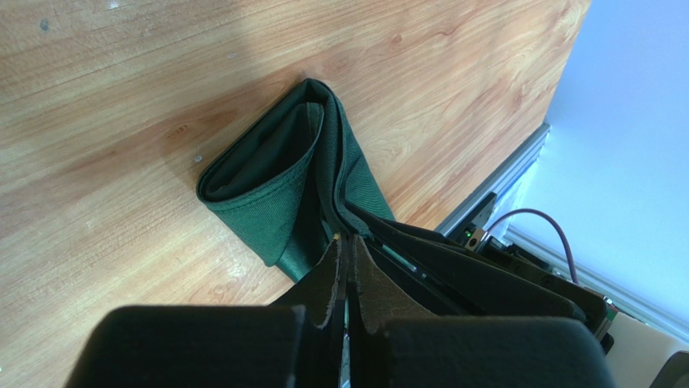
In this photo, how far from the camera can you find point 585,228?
27.48 inches

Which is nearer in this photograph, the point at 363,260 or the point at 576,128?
the point at 363,260

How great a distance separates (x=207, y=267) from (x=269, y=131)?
0.08 m

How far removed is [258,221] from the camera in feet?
0.56

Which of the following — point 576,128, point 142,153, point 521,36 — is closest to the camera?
point 142,153

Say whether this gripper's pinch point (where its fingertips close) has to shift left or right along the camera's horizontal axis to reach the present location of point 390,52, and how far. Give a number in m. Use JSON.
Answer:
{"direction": "right", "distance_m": 0.025}

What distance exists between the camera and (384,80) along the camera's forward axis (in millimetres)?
217

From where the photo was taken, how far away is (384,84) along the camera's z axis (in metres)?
0.22

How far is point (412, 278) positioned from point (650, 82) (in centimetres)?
57.7

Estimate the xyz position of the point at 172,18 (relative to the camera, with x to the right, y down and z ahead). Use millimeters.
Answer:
(-59, -60, 116)

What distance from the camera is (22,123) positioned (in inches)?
3.97

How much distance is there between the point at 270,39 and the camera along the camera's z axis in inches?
5.74

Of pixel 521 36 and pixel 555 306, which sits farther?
pixel 521 36

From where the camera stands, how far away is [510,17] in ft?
1.00

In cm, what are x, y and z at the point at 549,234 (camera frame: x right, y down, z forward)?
(42.5, 7.8, 74.0)

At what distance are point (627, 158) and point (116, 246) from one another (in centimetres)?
72.3

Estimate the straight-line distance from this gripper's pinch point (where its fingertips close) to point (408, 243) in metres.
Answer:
0.04

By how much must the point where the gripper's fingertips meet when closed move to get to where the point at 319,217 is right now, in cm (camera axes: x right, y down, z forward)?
(-1.6, -0.7, 4.5)

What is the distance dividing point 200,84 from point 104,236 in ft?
0.23

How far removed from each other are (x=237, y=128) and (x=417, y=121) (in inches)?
6.24

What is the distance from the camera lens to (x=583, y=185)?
0.66 metres

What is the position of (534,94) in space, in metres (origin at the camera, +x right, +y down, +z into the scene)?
(0.252, -0.141, 0.474)

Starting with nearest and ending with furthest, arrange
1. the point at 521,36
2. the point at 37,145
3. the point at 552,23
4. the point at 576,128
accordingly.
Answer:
the point at 37,145 < the point at 521,36 < the point at 552,23 < the point at 576,128

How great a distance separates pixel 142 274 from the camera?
6.17 inches

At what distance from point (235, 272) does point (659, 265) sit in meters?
0.79

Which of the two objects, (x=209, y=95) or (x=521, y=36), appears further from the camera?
(x=521, y=36)

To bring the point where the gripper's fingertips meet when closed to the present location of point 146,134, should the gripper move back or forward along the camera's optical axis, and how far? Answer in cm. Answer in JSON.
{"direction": "back", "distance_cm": 2.1}
